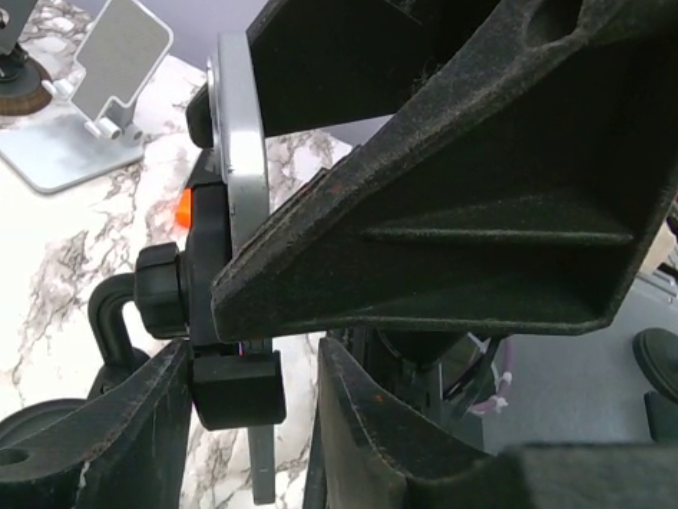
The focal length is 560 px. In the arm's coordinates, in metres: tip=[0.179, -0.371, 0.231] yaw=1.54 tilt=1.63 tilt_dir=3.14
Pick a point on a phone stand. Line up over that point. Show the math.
Phone stand: at (73, 148)
Spot straight below the gripper: (255, 352)
Gap right in the picture ≈ -0.096 m
Gap up in the picture ≈ 0.310 m
Picture right, in the arm's axes = (cos(yaw), sin(yaw)) = (cos(1.54), sin(1.54)) = (0.031, 1.000)
Picture up, in the arm's axes = (-sin(yaw), cos(yaw)) = (-1.000, 0.031)
Move = gap right × picture right + gap up × picture up = -0.096 × (0.031, 1.000) + 0.310 × (-1.000, 0.031) = (-0.313, -0.086) m
Target = tip + move = (0.179, -0.371) + (-0.313, -0.086) = (-0.134, -0.457) m
Length of the move = √((-0.313)² + (-0.086)²) = 0.325 m
Already lined up (within 0.02 m)? 0.325 ≥ 0.02, so no
